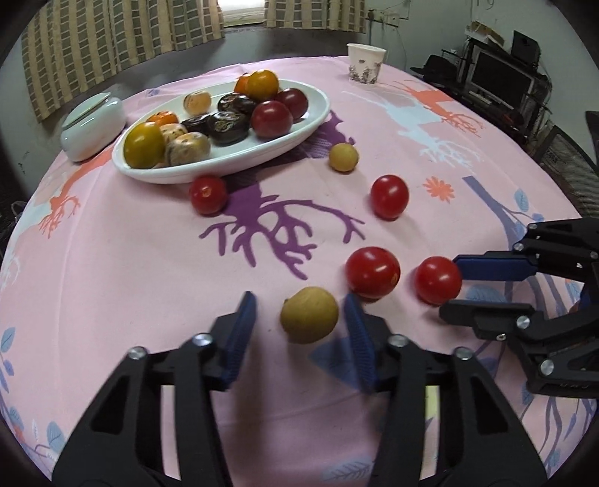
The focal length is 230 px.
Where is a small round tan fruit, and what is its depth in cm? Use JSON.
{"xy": [310, 314], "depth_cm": 10.2}
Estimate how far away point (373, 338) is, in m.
0.078
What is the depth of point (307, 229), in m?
0.155
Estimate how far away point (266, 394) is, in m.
0.094
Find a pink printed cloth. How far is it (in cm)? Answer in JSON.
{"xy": [149, 262], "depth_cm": 13.7}
